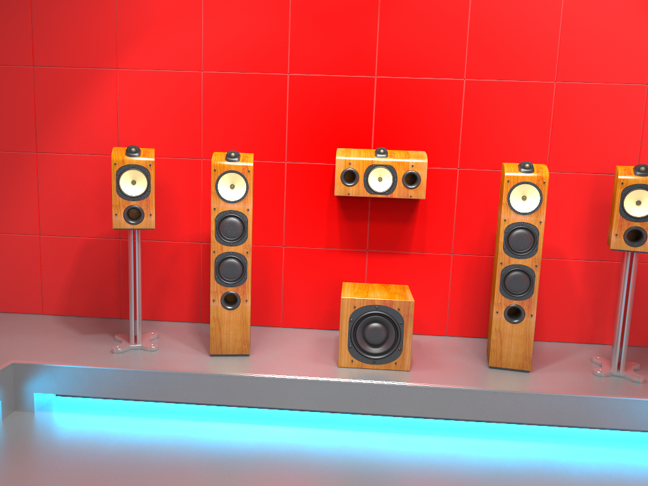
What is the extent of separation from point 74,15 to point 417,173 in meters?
2.16

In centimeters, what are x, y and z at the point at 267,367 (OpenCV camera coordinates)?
(-28, 61, 277)

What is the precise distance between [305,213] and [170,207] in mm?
811

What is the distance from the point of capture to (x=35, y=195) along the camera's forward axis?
340cm

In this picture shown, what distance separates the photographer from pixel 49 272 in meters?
3.46

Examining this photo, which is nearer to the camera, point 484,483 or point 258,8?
point 484,483

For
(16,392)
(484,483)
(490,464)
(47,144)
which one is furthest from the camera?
(47,144)

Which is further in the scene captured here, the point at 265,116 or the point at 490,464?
the point at 265,116

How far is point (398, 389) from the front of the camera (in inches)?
103

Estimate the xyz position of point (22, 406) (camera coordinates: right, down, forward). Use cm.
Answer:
(-147, 80, 274)

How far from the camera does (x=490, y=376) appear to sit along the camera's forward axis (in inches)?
109

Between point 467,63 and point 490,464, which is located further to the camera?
point 467,63

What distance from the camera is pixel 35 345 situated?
9.70ft

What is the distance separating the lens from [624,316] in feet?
9.31

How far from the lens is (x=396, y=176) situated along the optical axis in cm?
303

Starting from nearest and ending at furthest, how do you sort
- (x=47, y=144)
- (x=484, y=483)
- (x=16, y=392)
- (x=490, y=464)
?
(x=484, y=483), (x=490, y=464), (x=16, y=392), (x=47, y=144)

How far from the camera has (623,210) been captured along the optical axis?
9.51 ft

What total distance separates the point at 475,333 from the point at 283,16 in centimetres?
215

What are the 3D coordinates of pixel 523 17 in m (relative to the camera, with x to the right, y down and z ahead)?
(1.10, -1.24, 3.09)

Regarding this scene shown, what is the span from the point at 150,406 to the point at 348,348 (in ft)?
3.45

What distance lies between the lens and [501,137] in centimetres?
319

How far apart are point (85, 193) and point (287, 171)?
1.23 metres

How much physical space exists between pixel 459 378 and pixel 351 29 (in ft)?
6.47
